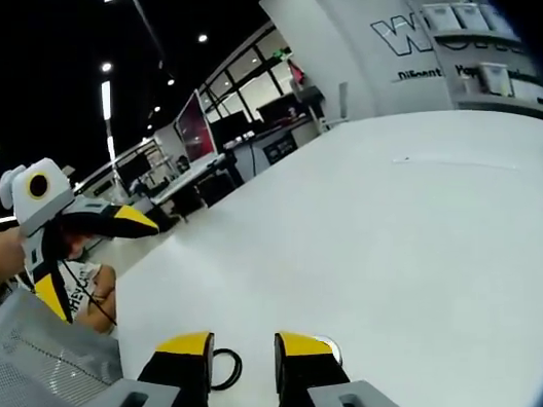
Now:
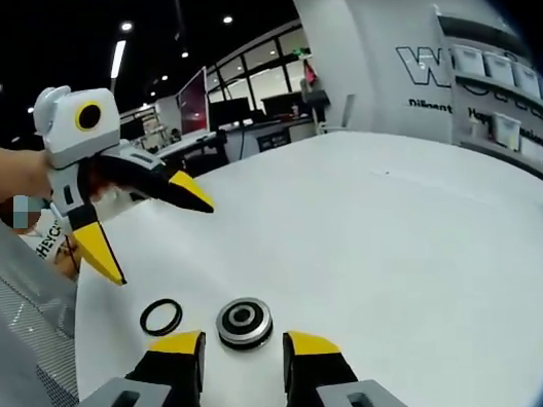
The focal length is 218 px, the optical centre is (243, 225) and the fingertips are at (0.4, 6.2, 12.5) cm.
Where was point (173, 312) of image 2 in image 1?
[232, 361]
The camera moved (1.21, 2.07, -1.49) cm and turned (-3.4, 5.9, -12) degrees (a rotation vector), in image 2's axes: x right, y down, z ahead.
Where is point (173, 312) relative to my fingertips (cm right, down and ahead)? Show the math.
Match in image 1: (232, 361)
Lens distortion: too large to triangulate
Depth by eye ≈ 19.3 cm
Right of the camera ≈ -6.9 cm
Down from the camera ≈ 8.5 cm
From the fingertips = (right, down, depth) - fingertips = (-6.9, 8.5, 19.3) - (0.4, 6.2, 12.5) = (-7.3, 2.3, 6.8) cm
Would the fingertips close on that exact spot? no
